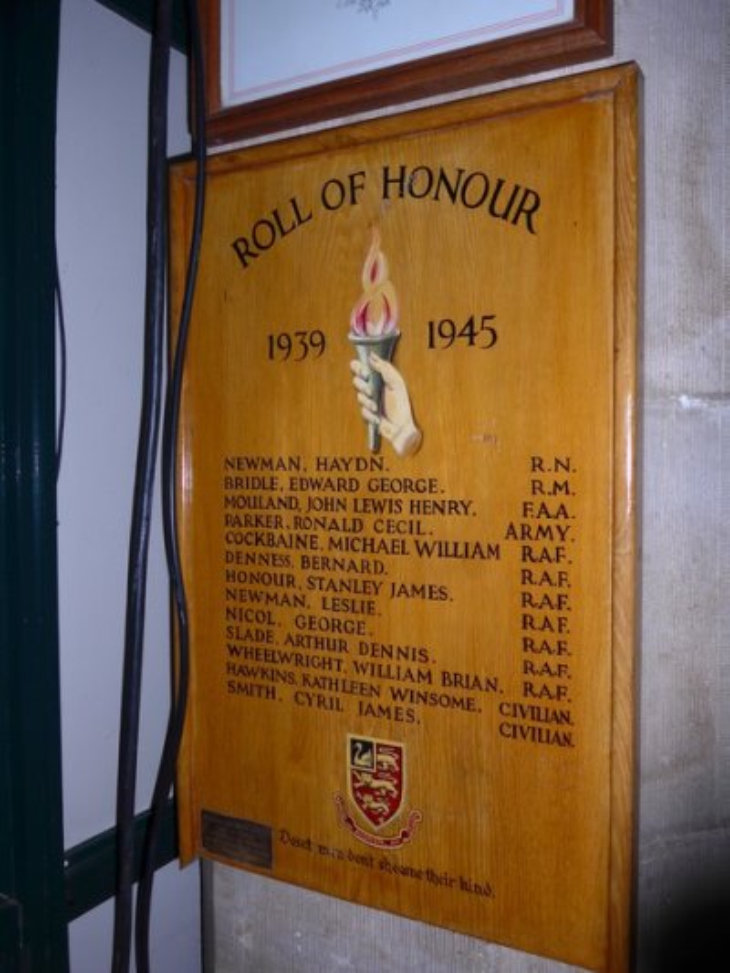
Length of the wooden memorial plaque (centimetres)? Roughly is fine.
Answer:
86 centimeters
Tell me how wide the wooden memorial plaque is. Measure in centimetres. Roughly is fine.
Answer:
49 centimeters
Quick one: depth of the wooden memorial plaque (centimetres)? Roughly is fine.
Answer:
116 centimeters
